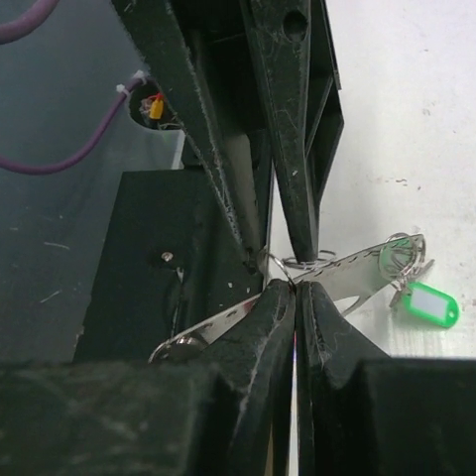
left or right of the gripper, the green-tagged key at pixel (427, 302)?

Right!

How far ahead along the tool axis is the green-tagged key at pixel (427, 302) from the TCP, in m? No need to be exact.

Around 0.08 m to go.

